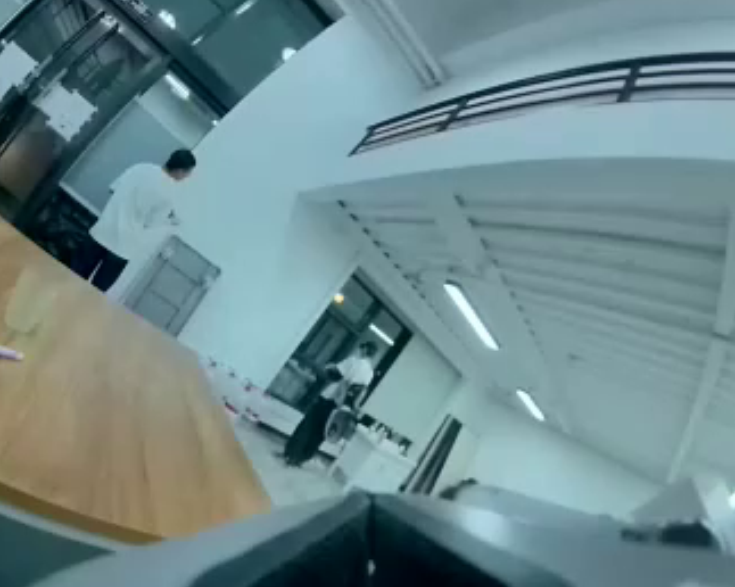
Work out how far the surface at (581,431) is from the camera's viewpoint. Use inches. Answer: roughly 160.9 in
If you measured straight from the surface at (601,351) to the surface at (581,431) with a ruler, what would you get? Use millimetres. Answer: roughly 2410 mm
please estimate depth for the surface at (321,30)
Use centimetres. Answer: roughly 330.4 cm
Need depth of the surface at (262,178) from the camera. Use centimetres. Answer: roughly 303.1 cm
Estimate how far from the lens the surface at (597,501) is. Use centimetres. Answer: roughly 352.6 cm
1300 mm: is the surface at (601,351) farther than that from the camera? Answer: yes
